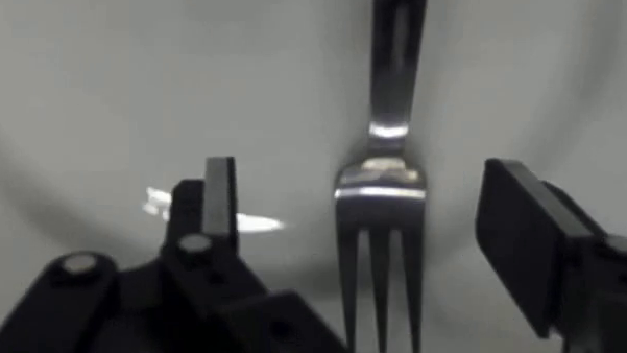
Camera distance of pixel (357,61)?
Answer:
approximately 19cm
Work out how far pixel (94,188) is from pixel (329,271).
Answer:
approximately 7cm
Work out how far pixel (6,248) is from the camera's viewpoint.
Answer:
approximately 21cm
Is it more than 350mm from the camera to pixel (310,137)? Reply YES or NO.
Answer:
NO
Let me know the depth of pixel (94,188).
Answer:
approximately 21cm
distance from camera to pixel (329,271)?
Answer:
approximately 22cm
